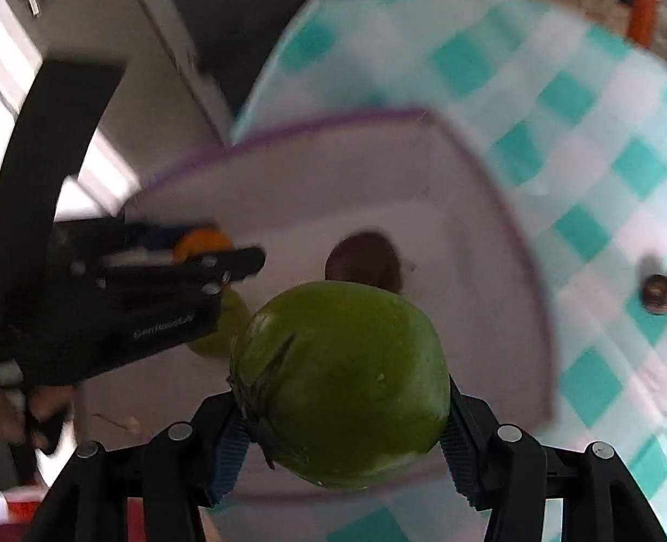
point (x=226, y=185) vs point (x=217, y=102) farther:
point (x=217, y=102)
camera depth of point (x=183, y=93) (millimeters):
538
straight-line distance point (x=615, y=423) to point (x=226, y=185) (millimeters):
432
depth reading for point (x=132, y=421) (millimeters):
268
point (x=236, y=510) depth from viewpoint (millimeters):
240
